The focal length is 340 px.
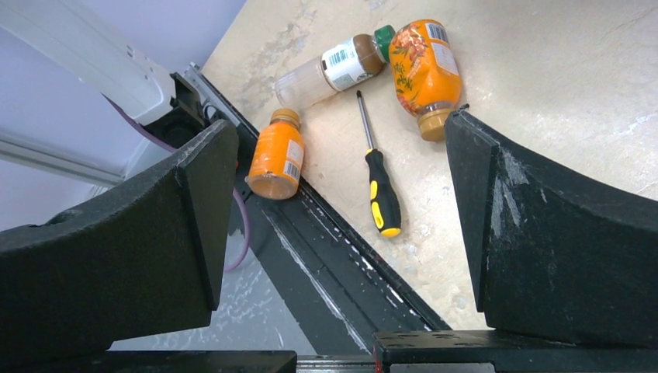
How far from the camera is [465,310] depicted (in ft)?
0.998

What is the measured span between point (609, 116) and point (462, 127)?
0.269 m

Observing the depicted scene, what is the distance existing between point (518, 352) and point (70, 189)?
0.951 m

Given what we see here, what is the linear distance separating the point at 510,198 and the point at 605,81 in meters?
0.312

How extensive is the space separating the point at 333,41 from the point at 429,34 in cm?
21.1

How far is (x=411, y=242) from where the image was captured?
0.351 m

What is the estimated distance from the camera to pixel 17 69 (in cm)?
55.5

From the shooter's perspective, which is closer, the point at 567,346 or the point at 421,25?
the point at 567,346

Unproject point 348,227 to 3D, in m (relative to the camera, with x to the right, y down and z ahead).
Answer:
(0.016, 0.042, 0.398)

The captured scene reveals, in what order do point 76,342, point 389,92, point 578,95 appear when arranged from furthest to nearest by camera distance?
1. point 389,92
2. point 578,95
3. point 76,342

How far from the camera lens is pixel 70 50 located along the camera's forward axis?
32.5 cm

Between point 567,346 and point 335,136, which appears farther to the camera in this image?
point 335,136

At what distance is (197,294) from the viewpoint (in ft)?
0.353

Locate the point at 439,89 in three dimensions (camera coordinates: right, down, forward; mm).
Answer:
(104, -101, 335)

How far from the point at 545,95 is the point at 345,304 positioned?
29.4cm

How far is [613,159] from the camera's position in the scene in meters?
0.281

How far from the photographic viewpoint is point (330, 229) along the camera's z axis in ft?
1.339

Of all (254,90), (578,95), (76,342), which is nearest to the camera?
(76,342)

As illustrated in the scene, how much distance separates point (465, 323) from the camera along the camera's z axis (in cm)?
30.1

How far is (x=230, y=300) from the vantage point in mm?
460

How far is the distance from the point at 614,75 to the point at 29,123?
0.872 m

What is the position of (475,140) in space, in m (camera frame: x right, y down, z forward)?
(0.044, -0.016, 0.105)

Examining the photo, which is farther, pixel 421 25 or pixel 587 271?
pixel 421 25
